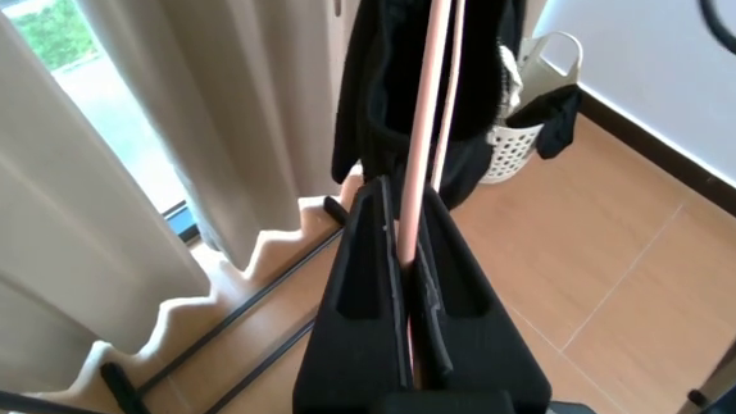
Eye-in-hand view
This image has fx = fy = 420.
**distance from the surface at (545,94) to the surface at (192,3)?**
~112.6 cm

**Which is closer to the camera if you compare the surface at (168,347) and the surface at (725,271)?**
Looks like the surface at (168,347).

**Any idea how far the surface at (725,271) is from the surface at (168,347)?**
My estimate is 169.7 cm.

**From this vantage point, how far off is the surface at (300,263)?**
Maybe 125.5 cm.

